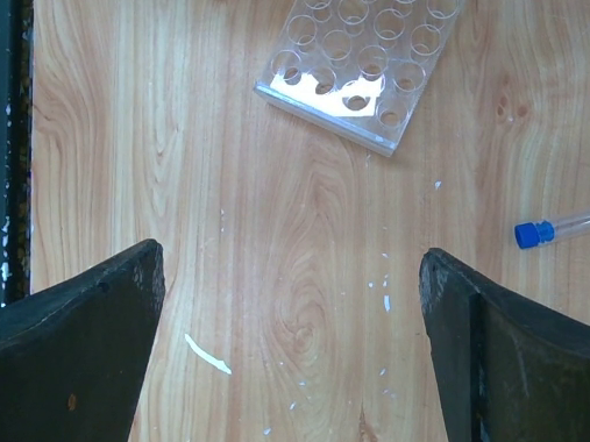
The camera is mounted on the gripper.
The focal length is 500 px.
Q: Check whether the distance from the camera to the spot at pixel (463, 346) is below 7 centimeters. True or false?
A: false
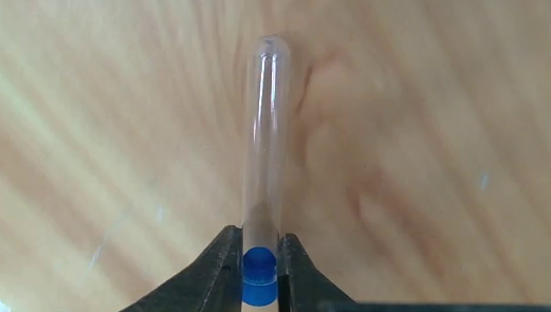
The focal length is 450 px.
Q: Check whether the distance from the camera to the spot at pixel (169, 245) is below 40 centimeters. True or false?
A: true
